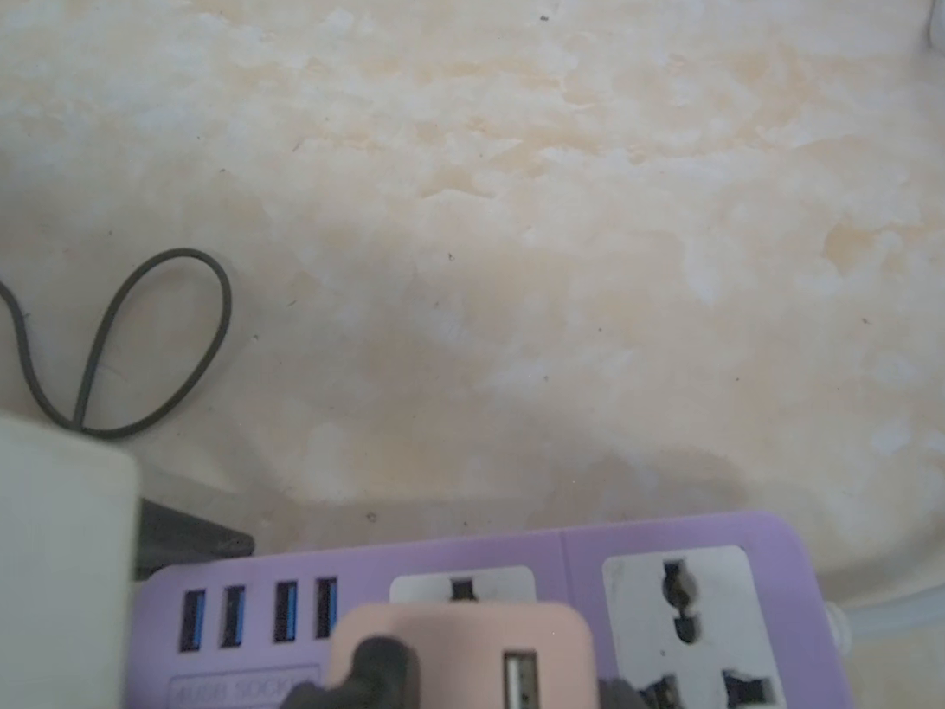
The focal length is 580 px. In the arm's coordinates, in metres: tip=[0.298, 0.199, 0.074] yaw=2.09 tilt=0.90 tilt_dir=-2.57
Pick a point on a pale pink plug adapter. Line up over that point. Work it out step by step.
Pale pink plug adapter: pixel (510, 689)
Going straight down, the gripper lands at: (462, 681)
Error right in the image ≈ 0.008 m
Error up in the image ≈ 0.000 m
Image right, in the arm's axes = (cos(yaw), sin(yaw)) = (cos(2.09), sin(2.09)) = (-0.496, 0.868)
Image up, in the arm's axes = (-sin(yaw), cos(yaw)) = (-0.868, -0.496)
Move = error right · image right + error up · image up = 0.008 · (-0.496, 0.868) + 0.000 · (-0.868, -0.496) = (-0.004, 0.007) m
Target = tip + move = (0.298, 0.199) + (-0.004, 0.007) = (0.294, 0.206) m
Length of the move = √((-0.004)² + 0.007²) = 0.008 m
Lined up before moving (within 0.02 m)? 0.008 < 0.02, so yes
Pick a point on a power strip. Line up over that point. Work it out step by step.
Power strip: pixel (695, 596)
Going straight down, the gripper lands at: (462, 681)
Error right in the image ≈ 0.047 m
Error up in the image ≈ 0.014 m
Image right, in the arm's axes = (cos(yaw), sin(yaw)) = (cos(2.09), sin(2.09)) = (-0.496, 0.868)
Image up, in the arm's axes = (-sin(yaw), cos(yaw)) = (-0.868, -0.496)
Move = error right · image right + error up · image up = 0.047 · (-0.496, 0.868) + 0.014 · (-0.868, -0.496) = (-0.035, 0.034) m
Target = tip + move = (0.298, 0.199) + (-0.035, 0.034) = (0.263, 0.233) m
Length of the move = √((-0.035)² + 0.034²) = 0.049 m
Lined up before moving (within 0.02 m)? 0.049 ≥ 0.02, so no
